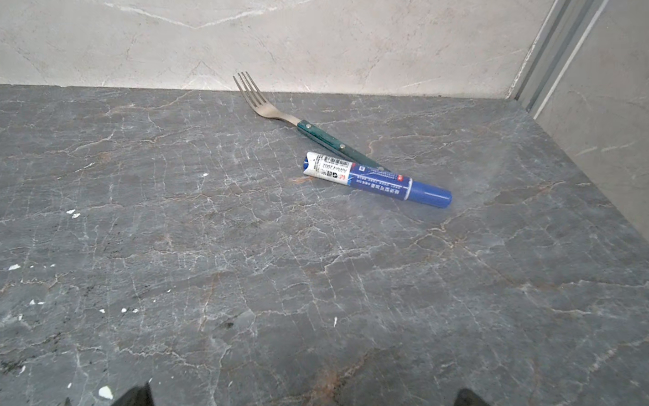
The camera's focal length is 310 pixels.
Prompt: What is the depth value of the fork at (295,122)? Report lengths in millimetres. Answer in a sentence.
Response: The depth is 345 mm.

Prompt: Looking at this photo, is point (584,98) or the blue marker at (376,179) farther from where the picture was taken? Answer in a sentence.
Response: The farther one is point (584,98).

Prompt: Say the depth of point (190,53). Report lengths in millimetres. Tell me briefly.
Response: 399 mm or so.

Prompt: Tell me the distance between the camera and point (150,347). Report lengths in millimetres. Tell me briefly.
Response: Roughly 171 mm.

Prompt: Tell me the distance between the camera and point (271,400). Report lengths in millimetres. Tell me briefly.
Response: 159 mm or so.

Prompt: What's the range from the camera to point (583,106)? Report lengths in millimetres. Answer in a sentence.
Response: The depth is 393 mm.

Prompt: The blue marker at (376,179) and point (271,400): distance? Report lengths in millimetres. Answer in a sentence.
Response: It comes to 179 mm.

Prompt: From the camera, how far is point (143,79)? Report lengths in millimetres. Answer in a sentence.
Response: The camera is 410 mm from point (143,79).

